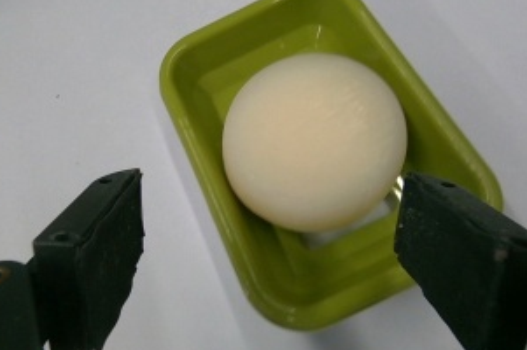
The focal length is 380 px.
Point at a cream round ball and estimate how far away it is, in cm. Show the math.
Position in the image: (314, 153)
Edges: (223, 142), (407, 142)
Apparent size = 407 - 223 = 184 px
Real size: about 6.5 cm
Depth = focal length * real size / apparent size = 380 * 6.5 / 184 = 13.4 cm
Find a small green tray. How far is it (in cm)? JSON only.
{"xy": [216, 51], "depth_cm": 17.3}
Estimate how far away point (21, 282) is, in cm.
6.1
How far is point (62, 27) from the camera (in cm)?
23.2
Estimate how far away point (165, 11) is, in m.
0.221
